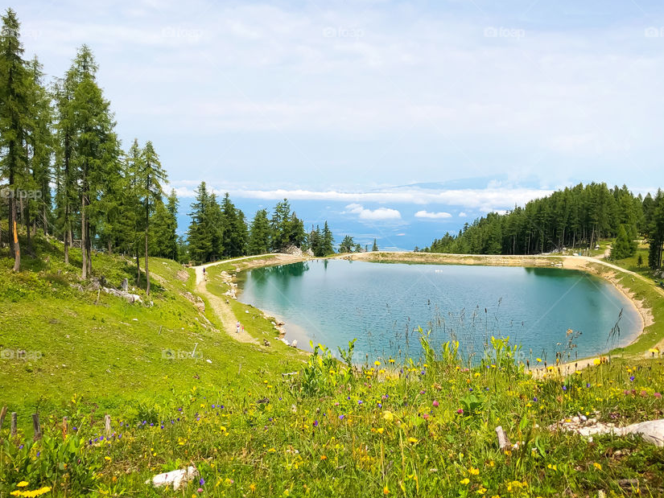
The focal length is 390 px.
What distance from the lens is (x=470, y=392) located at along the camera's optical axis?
8.01 m

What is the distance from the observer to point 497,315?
4649 cm

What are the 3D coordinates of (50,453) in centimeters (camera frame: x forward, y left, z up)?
(541, 393, -285)

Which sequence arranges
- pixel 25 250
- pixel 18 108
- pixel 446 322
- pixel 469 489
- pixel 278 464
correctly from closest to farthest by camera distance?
pixel 469 489 → pixel 278 464 → pixel 18 108 → pixel 25 250 → pixel 446 322

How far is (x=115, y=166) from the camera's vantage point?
3218 centimetres

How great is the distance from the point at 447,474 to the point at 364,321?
3809 cm

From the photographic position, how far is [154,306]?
32.8 metres

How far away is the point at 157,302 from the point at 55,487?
31.8 metres

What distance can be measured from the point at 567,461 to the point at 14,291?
91.6 feet

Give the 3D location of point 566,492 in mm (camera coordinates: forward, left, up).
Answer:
(4498, -2667, -2778)

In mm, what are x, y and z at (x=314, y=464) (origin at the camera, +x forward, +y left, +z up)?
(5707, 262, -3146)

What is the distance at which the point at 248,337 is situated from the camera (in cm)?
3551

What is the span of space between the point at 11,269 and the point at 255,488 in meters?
28.2

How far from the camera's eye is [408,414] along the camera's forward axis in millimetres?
6454

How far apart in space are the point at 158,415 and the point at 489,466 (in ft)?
24.6

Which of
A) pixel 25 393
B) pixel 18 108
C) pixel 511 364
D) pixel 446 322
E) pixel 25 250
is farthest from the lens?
pixel 446 322

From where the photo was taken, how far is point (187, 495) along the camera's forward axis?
5.07 m

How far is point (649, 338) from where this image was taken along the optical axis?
37786mm

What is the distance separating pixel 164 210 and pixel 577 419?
120 feet

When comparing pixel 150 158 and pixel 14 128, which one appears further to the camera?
pixel 150 158

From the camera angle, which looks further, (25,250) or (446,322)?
(446,322)

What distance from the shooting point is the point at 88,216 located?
101 ft
